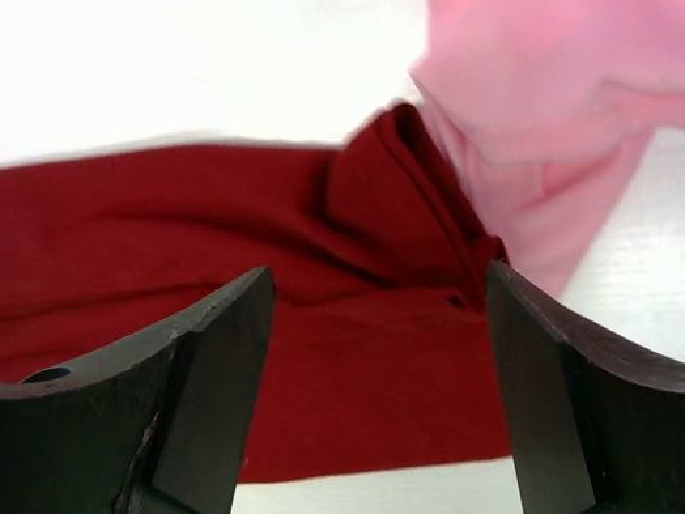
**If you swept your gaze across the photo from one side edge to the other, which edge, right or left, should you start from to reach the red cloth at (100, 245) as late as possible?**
right

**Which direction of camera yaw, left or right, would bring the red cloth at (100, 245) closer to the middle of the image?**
left

